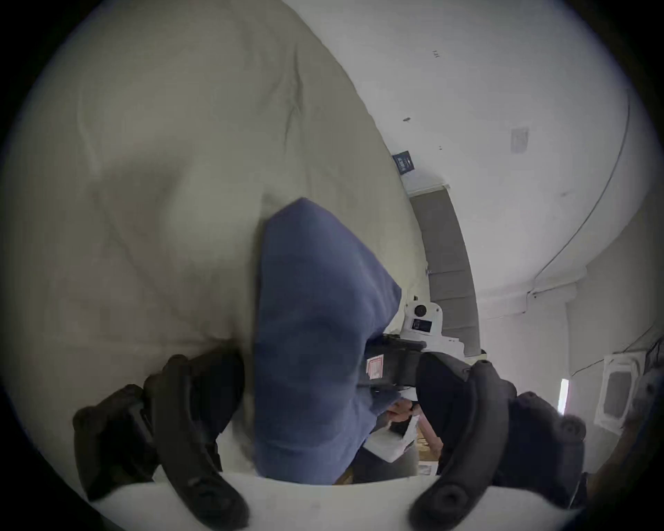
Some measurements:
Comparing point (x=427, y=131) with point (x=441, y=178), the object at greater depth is point (x=441, y=178).
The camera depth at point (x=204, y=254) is 88 millimeters.
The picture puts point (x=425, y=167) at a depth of 1154 millimeters.
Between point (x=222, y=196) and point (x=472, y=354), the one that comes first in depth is point (x=222, y=196).
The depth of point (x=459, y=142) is 907 millimeters.
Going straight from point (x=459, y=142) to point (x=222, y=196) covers 1398 millimeters.
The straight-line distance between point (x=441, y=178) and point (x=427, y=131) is 435 millimeters.
